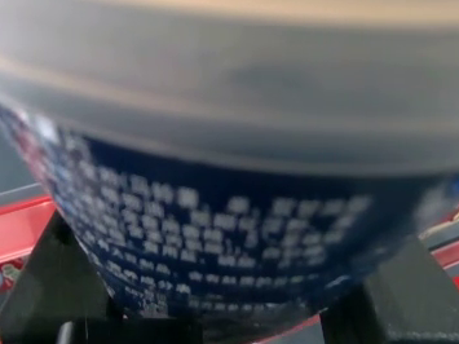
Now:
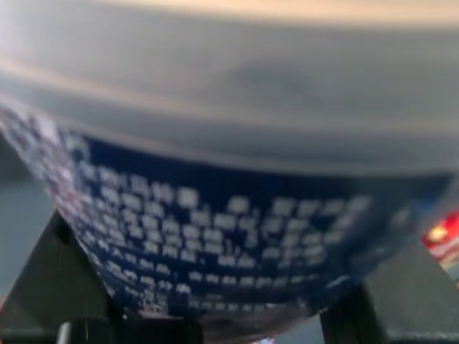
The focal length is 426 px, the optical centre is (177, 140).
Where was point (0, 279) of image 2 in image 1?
out of view
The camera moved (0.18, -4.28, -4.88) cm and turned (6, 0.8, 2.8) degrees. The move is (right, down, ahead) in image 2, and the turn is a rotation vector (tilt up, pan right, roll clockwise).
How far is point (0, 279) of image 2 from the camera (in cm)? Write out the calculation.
Match in image 1: out of view, so can't triangulate
Estimated depth ≈ 34.7 cm
